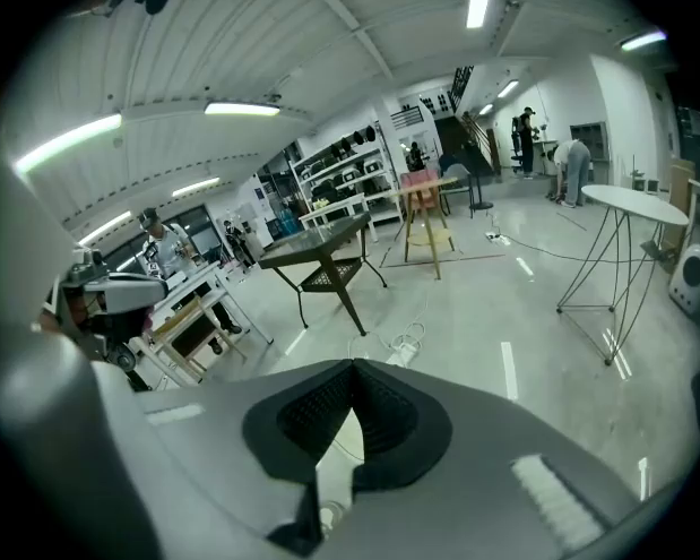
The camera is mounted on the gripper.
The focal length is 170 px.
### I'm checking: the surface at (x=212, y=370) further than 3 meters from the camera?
No

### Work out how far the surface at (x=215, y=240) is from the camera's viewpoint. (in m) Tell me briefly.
Its depth is about 4.94 meters.

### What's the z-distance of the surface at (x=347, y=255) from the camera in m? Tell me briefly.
Looks like 2.65 meters.

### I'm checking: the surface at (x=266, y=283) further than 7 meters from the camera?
No

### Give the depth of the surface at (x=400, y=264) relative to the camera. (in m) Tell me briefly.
1.70 meters or so.

